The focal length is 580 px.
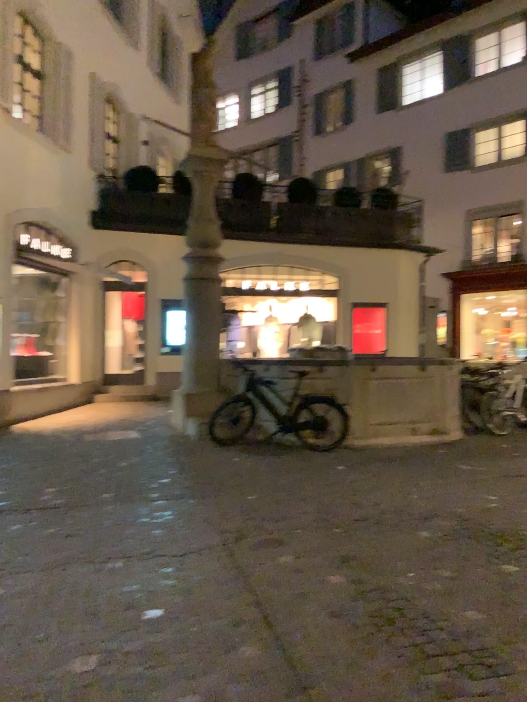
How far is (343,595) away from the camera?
3.03m

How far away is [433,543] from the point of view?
3.84 m

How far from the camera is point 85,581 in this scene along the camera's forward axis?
3.20 m

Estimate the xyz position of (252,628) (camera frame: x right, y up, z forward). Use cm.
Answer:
(-4, -130, 266)

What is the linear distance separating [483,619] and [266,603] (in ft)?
3.41

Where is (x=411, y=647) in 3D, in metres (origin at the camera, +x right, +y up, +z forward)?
(0.64, -1.31, 2.52)

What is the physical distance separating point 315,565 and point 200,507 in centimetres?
149

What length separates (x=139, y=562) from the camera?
3482mm

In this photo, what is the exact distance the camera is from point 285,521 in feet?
14.3

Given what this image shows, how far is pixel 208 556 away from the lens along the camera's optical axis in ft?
11.7

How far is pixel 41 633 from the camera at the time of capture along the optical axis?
103 inches

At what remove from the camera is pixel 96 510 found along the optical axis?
4598 millimetres

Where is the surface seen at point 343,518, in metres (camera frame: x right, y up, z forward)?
(0.61, -1.33, 4.43)

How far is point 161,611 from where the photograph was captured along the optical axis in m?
2.82
